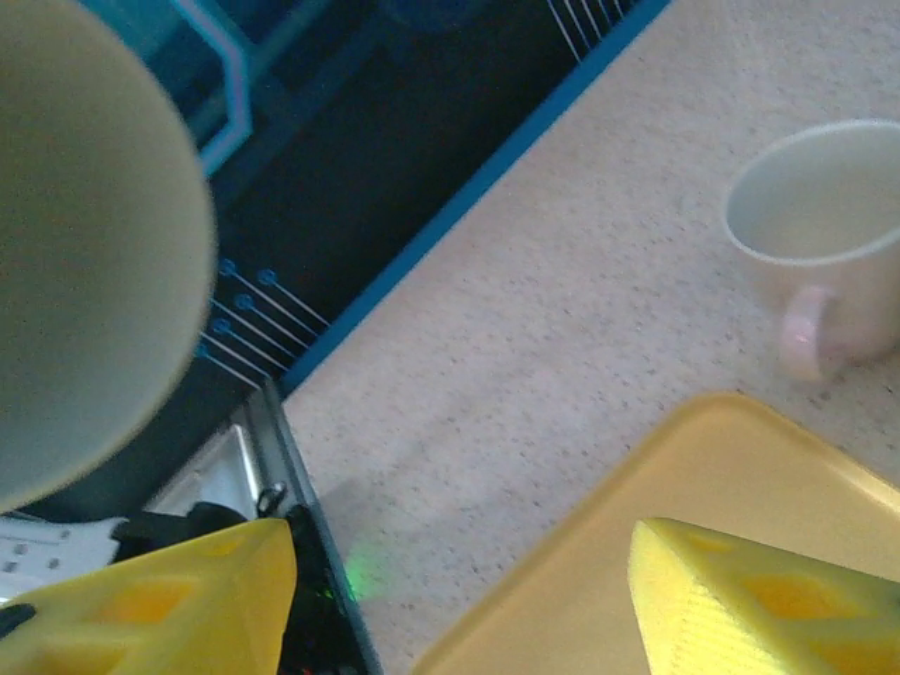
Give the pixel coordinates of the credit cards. credit cards not found
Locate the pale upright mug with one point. x=823, y=232
